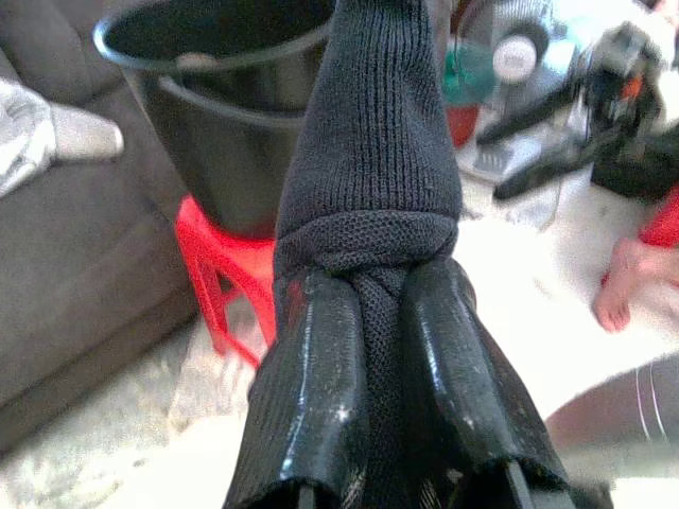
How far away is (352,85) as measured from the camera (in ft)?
0.296

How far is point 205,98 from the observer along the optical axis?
1.454 ft

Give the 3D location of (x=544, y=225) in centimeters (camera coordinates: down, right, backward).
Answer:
(-8.2, 58.2, -122.3)

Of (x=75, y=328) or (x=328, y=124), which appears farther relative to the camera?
(x=75, y=328)

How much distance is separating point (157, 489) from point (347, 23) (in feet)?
3.014

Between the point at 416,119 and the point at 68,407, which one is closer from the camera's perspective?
the point at 416,119

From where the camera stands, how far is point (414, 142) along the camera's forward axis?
3.56 inches

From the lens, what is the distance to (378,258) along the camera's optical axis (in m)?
0.084

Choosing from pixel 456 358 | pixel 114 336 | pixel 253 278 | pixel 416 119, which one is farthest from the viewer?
pixel 114 336

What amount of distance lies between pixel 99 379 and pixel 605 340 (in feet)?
3.586

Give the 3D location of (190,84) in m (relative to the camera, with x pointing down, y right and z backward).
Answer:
(-0.171, -0.151, -0.434)

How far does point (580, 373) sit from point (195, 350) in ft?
2.796

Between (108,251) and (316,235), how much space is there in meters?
0.733

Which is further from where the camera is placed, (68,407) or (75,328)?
(68,407)

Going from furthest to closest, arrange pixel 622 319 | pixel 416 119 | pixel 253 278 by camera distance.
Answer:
pixel 622 319, pixel 253 278, pixel 416 119

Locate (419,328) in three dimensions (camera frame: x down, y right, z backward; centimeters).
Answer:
(1.2, 1.3, -7.0)

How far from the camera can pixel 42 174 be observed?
0.760 metres

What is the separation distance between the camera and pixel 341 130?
0.303 ft

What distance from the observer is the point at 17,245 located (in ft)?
2.174

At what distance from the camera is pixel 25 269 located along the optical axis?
0.654 metres

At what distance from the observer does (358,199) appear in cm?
8.8

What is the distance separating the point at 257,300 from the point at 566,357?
2.394ft

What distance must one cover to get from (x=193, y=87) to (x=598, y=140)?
368 millimetres
